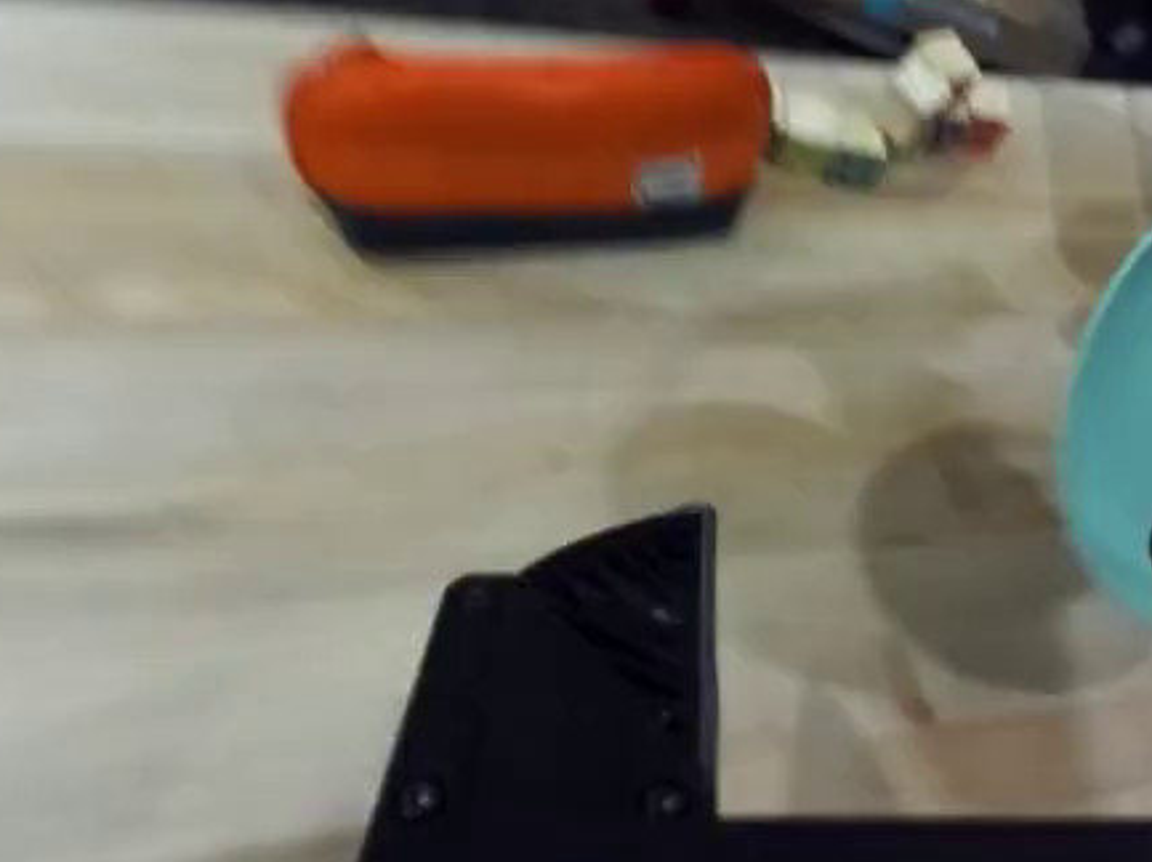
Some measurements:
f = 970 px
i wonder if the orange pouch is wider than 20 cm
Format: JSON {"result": false}
